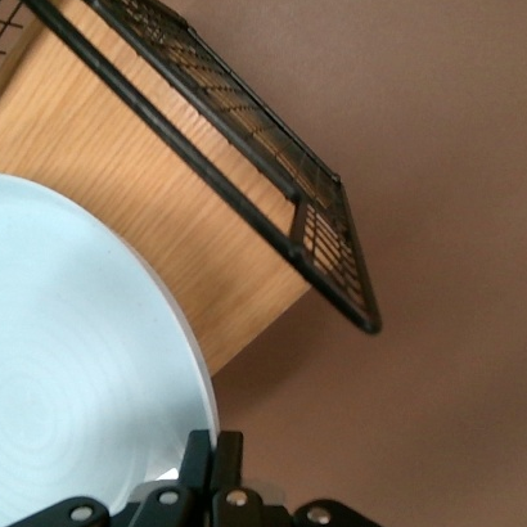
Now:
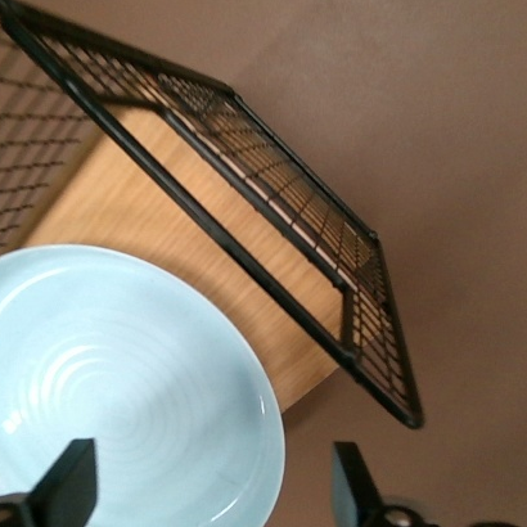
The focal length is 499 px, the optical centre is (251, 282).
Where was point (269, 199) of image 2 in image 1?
[219, 111]
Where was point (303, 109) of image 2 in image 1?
[262, 43]
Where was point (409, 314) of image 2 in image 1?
[372, 260]
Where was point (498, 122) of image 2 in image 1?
[462, 56]
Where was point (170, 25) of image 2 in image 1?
out of view
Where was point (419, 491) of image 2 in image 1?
[384, 440]
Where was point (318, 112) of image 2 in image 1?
[276, 46]
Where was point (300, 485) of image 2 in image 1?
[265, 439]
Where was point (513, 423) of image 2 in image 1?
[475, 368]
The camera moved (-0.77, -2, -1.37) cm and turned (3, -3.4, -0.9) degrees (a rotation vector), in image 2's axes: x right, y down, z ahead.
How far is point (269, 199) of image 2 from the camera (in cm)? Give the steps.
In image 1: (219, 111)
Lens distortion: small
With the camera's turn undone = (219, 111) rotated by (-3, 3.4, 0.9) degrees = (251, 140)
Parallax in y = 140 − 199 = -59 px
Pixels from centre = 140 − 282 = -142 px
Depth = (focal length × move down − pixels from centre × move ahead) / parallax = (499 × (-2) − (-142) × (-1.37)) / (-59) = (-998 − 194.54) / (-59) = -1192.54 / (-59) = 20.2 cm
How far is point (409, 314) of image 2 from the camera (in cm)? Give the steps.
In image 1: (372, 260)
Lens distortion: small
With the camera's turn undone = (372, 260) rotated by (-3, 3.4, 0.9) degrees = (404, 288)
Parallax in y = 288 − 314 = -26 px
Pixels from centre = 288 − 282 = 6 px
Depth = (focal length × move down − pixels from centre × move ahead) / parallax = (499 × (-2) − 6 × (-1.37)) / (-26) = (-998 − (-8.22)) / (-26) = -989.78 / (-26) = 38.1 cm
